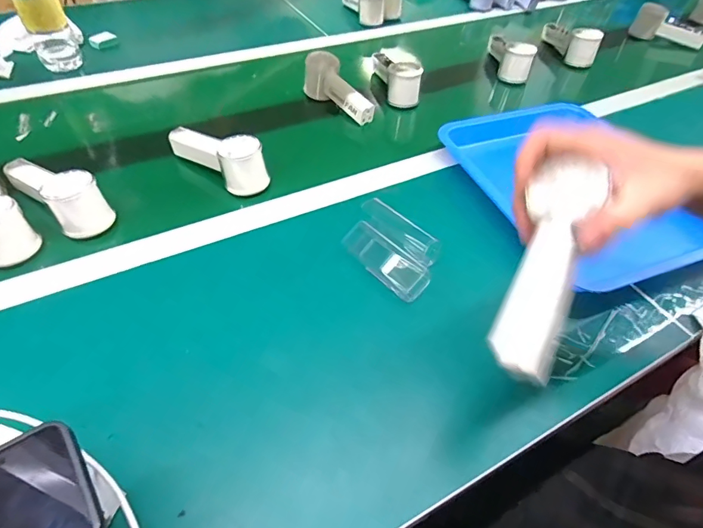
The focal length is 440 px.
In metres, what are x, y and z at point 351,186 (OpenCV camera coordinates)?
(0.000, -0.104, 0.584)

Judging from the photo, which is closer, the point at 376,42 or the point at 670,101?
the point at 670,101

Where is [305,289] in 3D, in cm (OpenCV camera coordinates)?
(-5.0, 2.8, 48.1)

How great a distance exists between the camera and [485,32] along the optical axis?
3.378 ft

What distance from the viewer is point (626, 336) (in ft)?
1.447

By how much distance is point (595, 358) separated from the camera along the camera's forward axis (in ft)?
1.387

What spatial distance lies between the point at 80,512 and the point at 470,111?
2.904 feet

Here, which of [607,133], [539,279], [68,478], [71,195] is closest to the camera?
[68,478]

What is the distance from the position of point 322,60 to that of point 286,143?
0.150m

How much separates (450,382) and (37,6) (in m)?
0.842

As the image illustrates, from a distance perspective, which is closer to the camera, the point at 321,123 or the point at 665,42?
the point at 321,123

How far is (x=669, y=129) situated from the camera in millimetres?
752

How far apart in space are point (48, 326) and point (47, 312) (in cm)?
1.5

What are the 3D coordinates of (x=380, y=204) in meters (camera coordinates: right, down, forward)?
(0.034, -0.069, 0.507)

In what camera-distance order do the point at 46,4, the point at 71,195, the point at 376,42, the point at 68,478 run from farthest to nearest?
the point at 376,42
the point at 46,4
the point at 71,195
the point at 68,478

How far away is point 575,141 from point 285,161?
0.519 meters

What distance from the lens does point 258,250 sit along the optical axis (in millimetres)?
493

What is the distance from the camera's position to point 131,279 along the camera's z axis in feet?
1.529

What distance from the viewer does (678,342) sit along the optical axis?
1.461 feet

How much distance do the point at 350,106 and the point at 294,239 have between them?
0.308 metres

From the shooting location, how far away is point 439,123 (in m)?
0.898

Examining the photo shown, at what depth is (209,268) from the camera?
0.482 m

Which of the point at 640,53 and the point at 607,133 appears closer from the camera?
the point at 607,133
